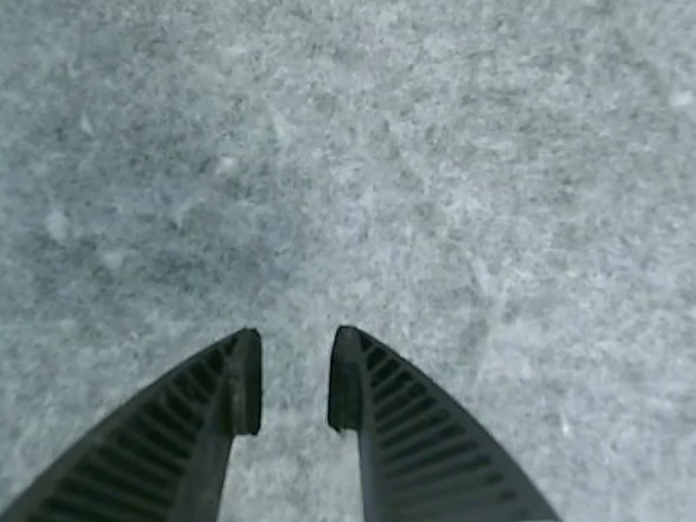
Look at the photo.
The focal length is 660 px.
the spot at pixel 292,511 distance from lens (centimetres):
16
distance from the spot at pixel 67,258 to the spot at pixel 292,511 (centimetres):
8
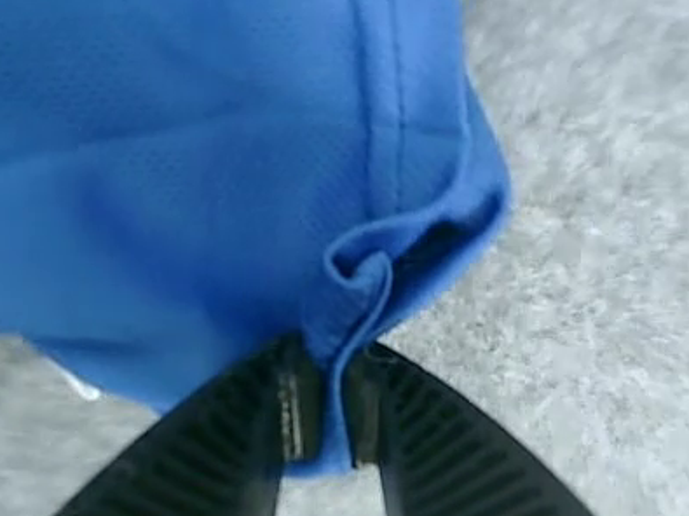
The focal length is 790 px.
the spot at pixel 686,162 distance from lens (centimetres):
14
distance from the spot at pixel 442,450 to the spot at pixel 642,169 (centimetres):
7
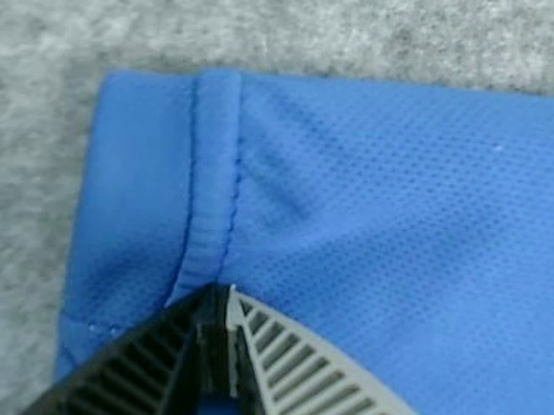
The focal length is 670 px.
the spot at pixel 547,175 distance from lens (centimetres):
14
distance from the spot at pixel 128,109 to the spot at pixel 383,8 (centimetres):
6
